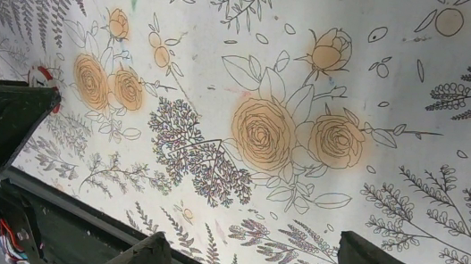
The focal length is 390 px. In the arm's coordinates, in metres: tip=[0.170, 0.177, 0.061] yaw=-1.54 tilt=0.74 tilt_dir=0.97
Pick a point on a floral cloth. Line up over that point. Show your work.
Floral cloth: pixel (391, 105)
Where the gripper would land: (324, 184)
Gap right in the picture ≈ 0.027 m
Gap up in the picture ≈ 0.043 m
Picture right, in the arm's axes = (cos(yaw), sin(yaw)) = (cos(-1.54), sin(-1.54)) = (0.031, -1.000)
Picture up, in the arm's axes = (-sin(yaw), cos(yaw)) = (1.000, 0.031)
Move = gap right · picture right + gap up · picture up = 0.027 · (0.031, -1.000) + 0.043 · (1.000, 0.031) = (0.044, -0.026) m
New position = tip + move = (0.170, 0.177) + (0.044, -0.026) = (0.214, 0.151) m
Length of the move = √(0.044² + (-0.026)²) = 0.051 m
Lined up before moving (within 0.02 m)? 0.051 ≥ 0.02, so no
